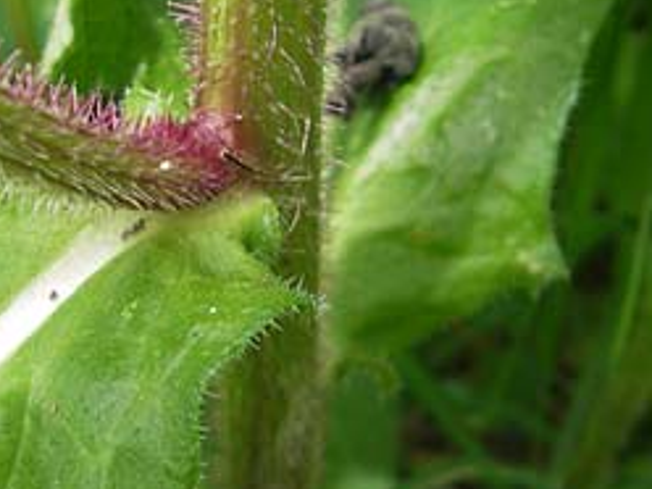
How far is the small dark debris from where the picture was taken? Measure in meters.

Roughly 0.243 meters

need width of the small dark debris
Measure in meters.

Roughly 0.007 meters

